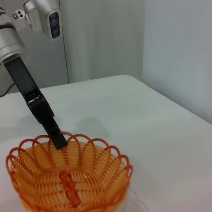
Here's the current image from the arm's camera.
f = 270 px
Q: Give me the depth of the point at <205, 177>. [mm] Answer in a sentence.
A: It's roughly 435 mm from the lens.
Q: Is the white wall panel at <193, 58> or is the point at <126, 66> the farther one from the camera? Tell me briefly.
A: The point at <126, 66>, by depth.
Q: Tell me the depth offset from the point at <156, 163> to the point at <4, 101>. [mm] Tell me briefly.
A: Estimated 233 mm.
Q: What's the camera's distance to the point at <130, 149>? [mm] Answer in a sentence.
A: It's roughly 502 mm from the lens.
